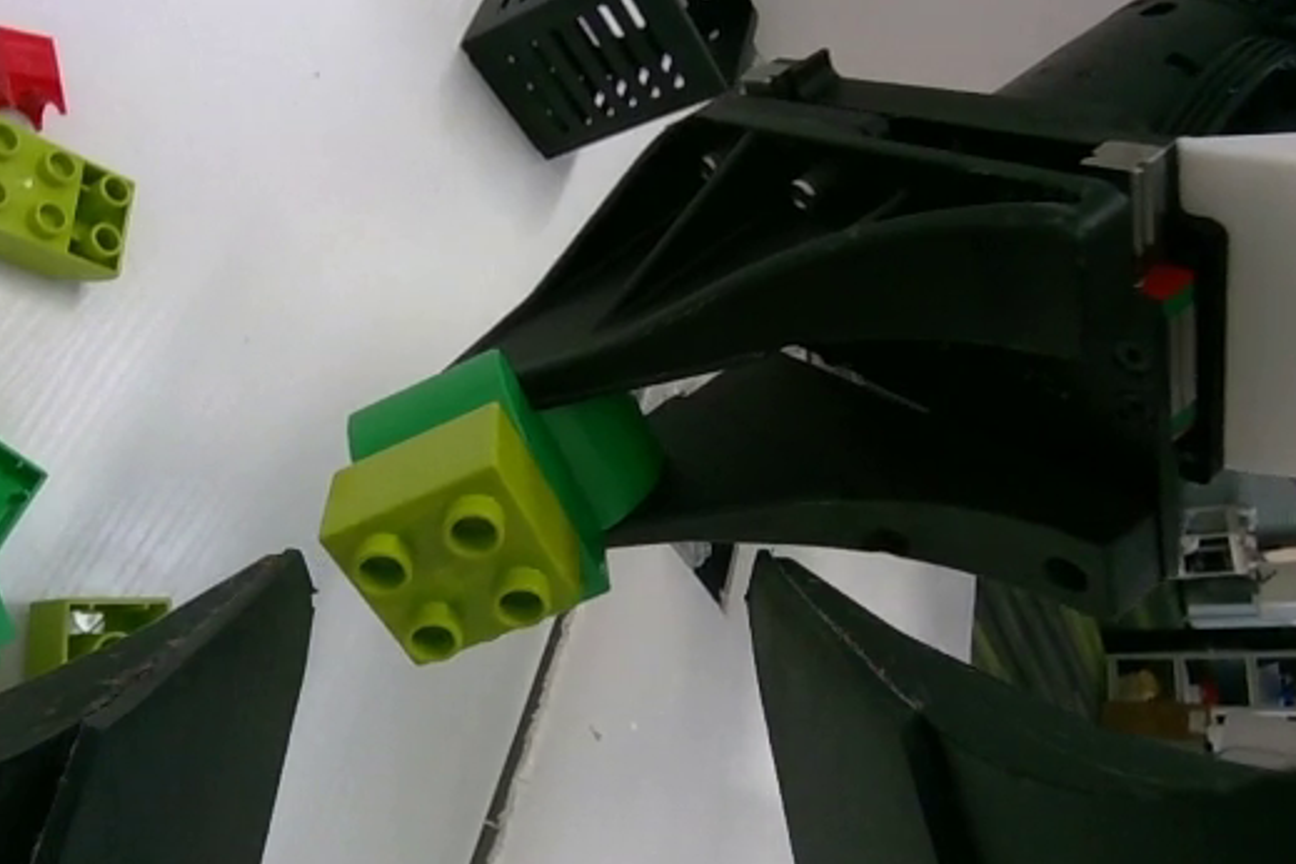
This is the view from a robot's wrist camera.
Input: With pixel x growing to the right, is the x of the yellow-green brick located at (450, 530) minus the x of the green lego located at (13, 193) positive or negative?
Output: positive
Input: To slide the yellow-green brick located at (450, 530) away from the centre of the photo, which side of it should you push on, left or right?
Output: right
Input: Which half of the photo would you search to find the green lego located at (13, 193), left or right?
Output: left
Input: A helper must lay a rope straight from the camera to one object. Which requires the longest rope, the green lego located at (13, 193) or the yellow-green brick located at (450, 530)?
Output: the green lego
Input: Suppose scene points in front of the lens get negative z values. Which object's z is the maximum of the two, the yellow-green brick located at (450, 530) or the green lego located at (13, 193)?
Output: the yellow-green brick
